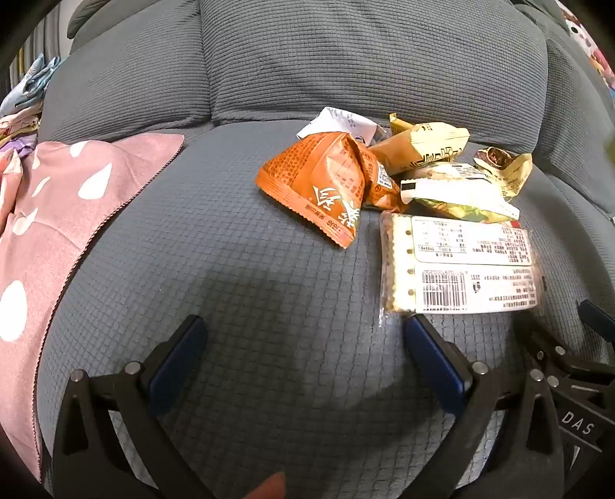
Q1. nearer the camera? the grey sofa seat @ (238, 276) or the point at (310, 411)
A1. The point at (310, 411).

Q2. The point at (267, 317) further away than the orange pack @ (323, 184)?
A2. No.

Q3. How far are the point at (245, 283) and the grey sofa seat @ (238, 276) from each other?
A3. 0.3 inches.

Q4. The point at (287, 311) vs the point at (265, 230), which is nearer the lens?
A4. The point at (287, 311).

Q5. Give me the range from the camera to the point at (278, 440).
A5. 2.9 inches.

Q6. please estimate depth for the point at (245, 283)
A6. 5.1 inches.

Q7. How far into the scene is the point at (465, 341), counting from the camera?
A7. 3.8 inches.

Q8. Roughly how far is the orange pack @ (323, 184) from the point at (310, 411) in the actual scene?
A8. 4.7 inches.

